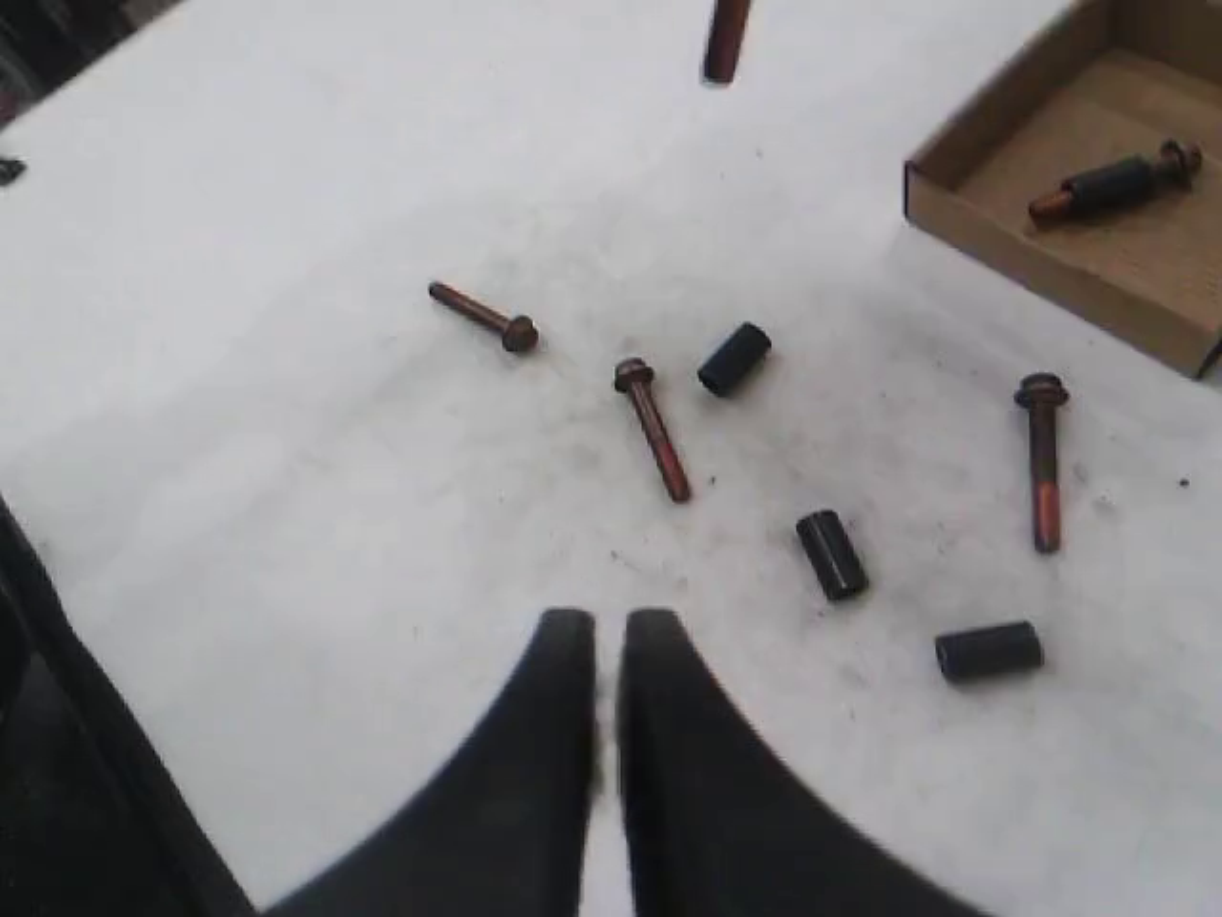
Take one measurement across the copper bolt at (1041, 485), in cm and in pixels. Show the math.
True size: about 7.5 cm
Edge pixels: (1041, 373), (1041, 553)
Size in pixels = 553 - 373 = 180 px
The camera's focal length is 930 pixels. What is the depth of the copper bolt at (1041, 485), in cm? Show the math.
Distance from the camera = focal length * true size / size in pixels = 930 * 7.5 / 180 = 38.8 cm
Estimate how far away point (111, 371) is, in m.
0.539
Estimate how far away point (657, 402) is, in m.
0.444
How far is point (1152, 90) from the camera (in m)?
0.457
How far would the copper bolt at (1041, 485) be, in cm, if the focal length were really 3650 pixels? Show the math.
Distance from the camera = focal length * true size / size in pixels = 3650 * 7.5 / 180 = 152.1 cm
